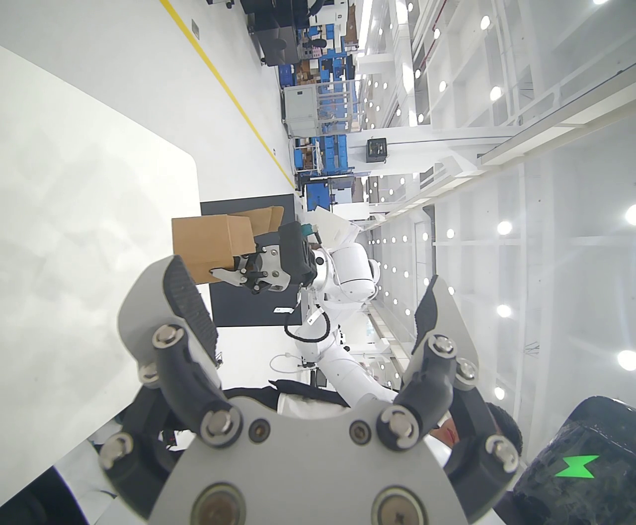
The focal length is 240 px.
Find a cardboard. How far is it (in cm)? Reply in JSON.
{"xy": [208, 241], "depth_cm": 34.9}
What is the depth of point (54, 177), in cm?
34.4
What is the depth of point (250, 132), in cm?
324.5
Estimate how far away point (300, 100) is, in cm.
521.5
